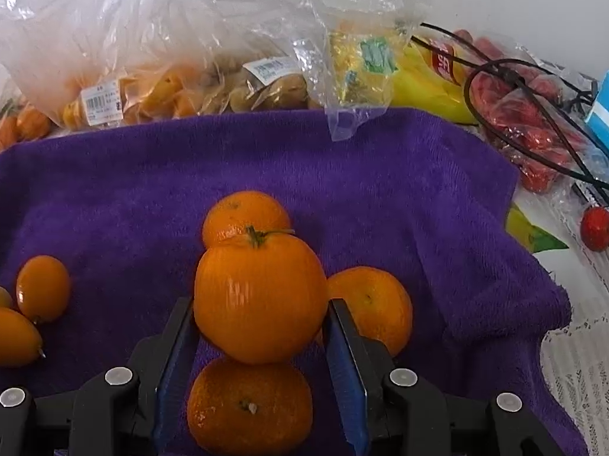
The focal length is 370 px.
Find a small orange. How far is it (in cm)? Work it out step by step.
Location: (239, 211)
Edges: (203, 224), (282, 206)
Size in pixels = sqrt((282 - 203)**2 + (224 - 206)**2) = 81 px
Real size ~ 3.9 cm
Distance from the camera = focal length * real size / size in pixels = 370 * 3.9 / 81 = 17.8 cm
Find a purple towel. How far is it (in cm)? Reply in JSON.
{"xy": [413, 198], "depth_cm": 19.4}
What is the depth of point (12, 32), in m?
0.173
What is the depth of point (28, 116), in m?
0.327
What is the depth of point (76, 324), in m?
0.170
